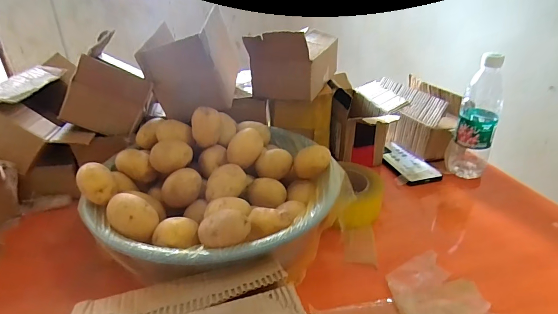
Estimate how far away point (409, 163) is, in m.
0.721
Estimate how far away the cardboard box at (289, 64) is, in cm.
66.0
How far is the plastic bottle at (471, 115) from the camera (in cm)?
64.9
